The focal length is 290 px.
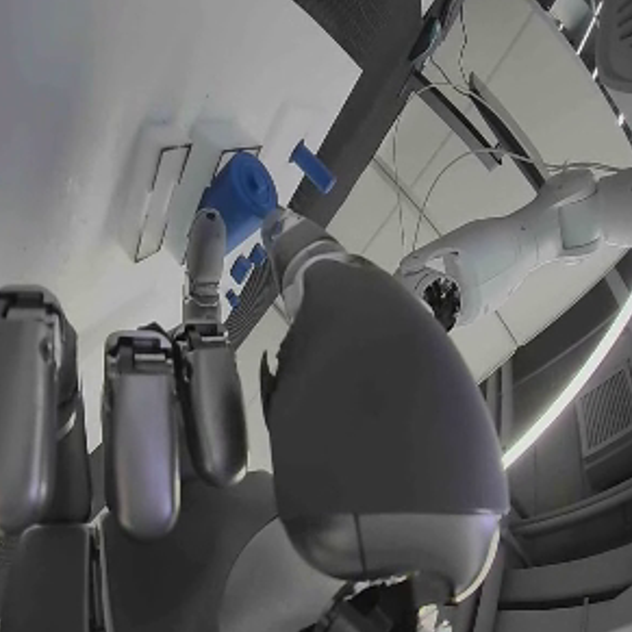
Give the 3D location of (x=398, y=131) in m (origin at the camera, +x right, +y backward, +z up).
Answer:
(0.429, -1.313, 0.707)

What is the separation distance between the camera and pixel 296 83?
0.182m

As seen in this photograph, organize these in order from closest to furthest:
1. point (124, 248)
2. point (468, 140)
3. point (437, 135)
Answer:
point (124, 248) → point (468, 140) → point (437, 135)

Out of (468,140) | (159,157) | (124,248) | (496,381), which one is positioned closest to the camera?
(159,157)

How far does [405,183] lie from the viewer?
142.6 cm

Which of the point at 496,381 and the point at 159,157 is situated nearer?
the point at 159,157

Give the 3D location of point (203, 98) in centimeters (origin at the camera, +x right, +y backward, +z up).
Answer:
(-4.9, -11.4, 8.2)

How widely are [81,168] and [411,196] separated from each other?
154.9 cm

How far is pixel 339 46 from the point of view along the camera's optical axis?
0.677 feet

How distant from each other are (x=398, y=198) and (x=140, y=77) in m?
1.538

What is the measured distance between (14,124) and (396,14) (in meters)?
0.386

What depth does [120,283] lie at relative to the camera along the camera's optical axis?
0.142 m

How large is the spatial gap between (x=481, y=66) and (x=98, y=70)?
4.841ft

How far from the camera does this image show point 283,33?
0.133m

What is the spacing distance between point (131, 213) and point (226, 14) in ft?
0.273

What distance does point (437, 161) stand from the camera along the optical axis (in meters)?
1.325

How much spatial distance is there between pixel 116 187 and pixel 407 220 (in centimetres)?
154.9

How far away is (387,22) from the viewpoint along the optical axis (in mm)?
270

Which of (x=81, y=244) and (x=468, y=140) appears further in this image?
(x=468, y=140)

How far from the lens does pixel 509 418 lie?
2.438 metres

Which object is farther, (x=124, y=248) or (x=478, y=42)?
(x=478, y=42)

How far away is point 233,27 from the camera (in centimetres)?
10.0

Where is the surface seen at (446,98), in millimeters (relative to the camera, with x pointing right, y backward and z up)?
(421, -769, 514)
